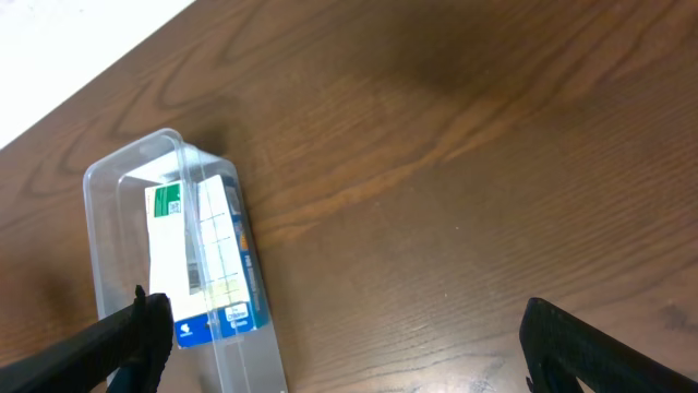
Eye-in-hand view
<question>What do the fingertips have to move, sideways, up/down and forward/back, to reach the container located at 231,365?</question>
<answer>11.0 cm to the left, 21.5 cm down and 16.5 cm forward</answer>
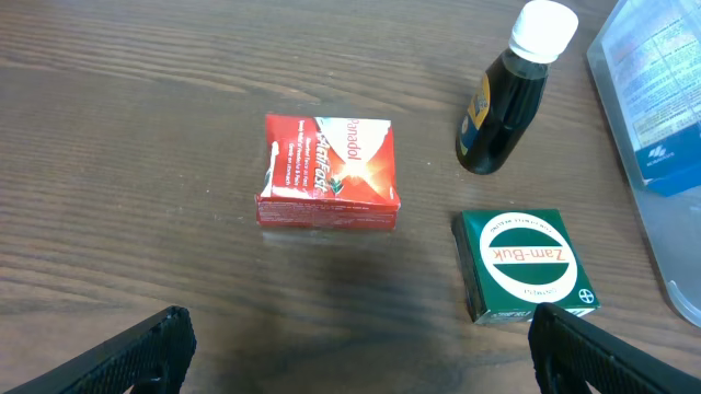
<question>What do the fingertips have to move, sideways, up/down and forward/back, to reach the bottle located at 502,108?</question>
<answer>9.4 cm to the right, 2.5 cm up and 15.3 cm forward</answer>
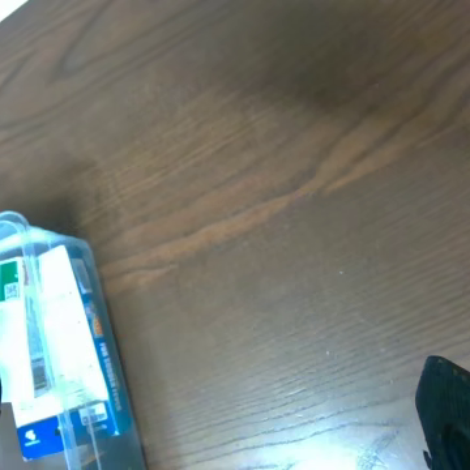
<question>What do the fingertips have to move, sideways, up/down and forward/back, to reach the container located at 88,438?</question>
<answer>9.8 cm to the left, 22.1 cm down and 16.9 cm forward</answer>
